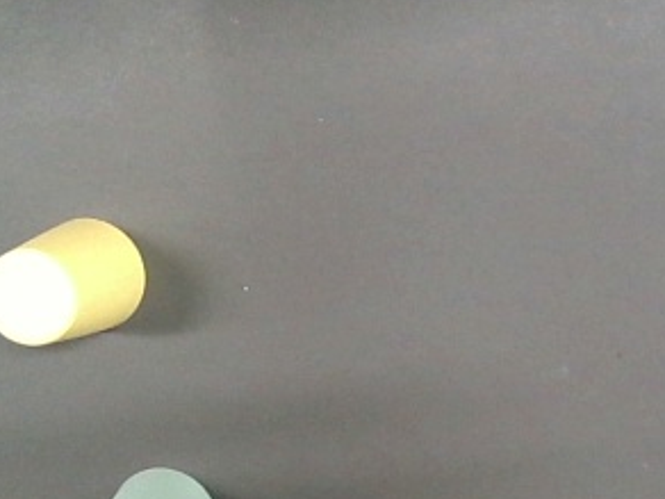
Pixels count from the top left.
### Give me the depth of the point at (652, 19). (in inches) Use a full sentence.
Along the camera's viewing axis, the point at (652, 19) is 20.9 in out.

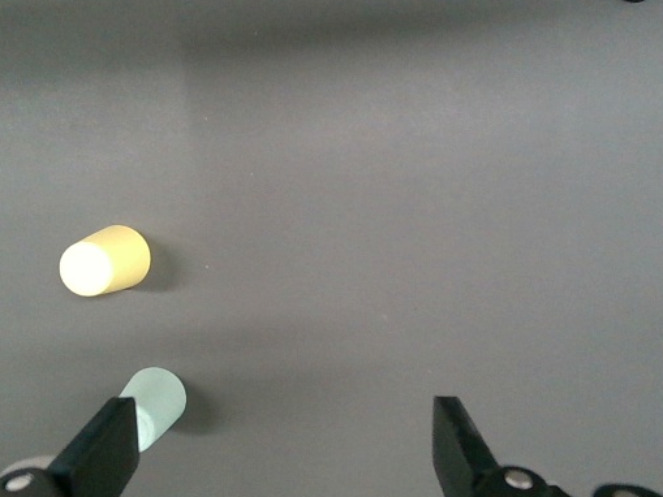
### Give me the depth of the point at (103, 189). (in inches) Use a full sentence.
Along the camera's viewing axis, the point at (103, 189) is 22.8 in out.

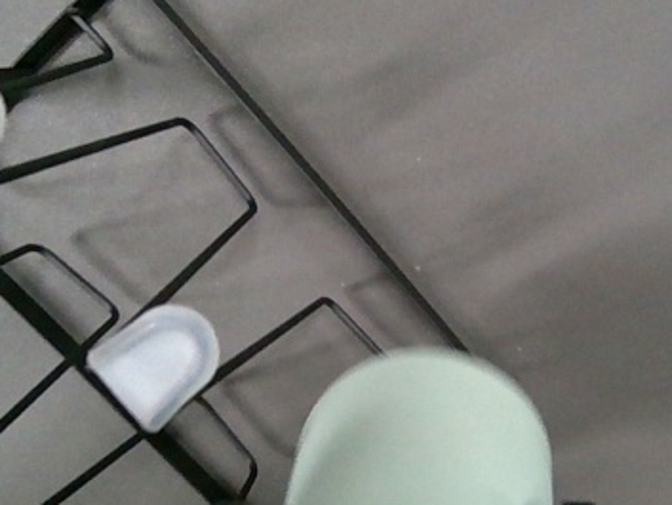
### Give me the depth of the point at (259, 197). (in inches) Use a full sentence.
Along the camera's viewing axis, the point at (259, 197) is 11.9 in out.

